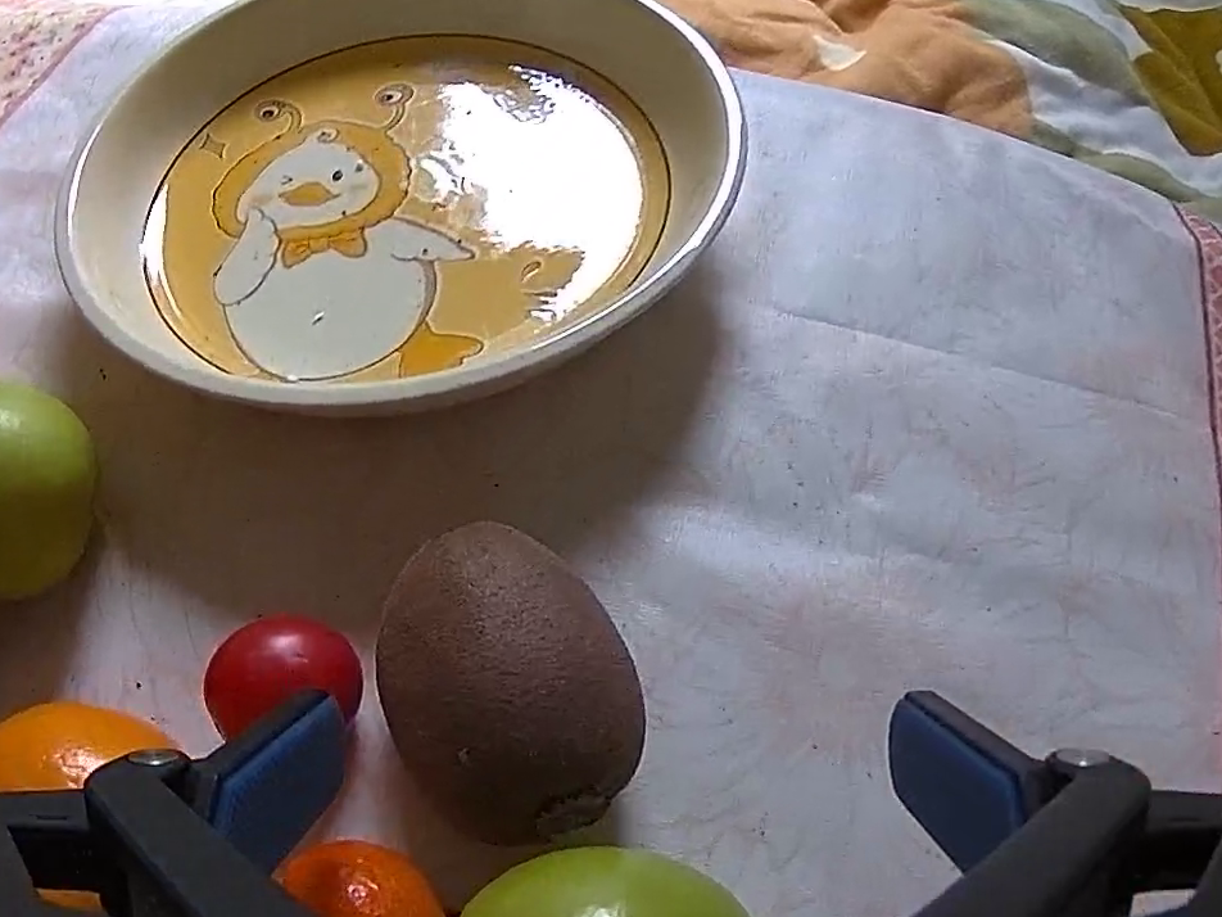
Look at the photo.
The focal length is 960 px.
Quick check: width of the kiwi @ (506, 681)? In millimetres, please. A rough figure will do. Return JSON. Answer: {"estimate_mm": 50}
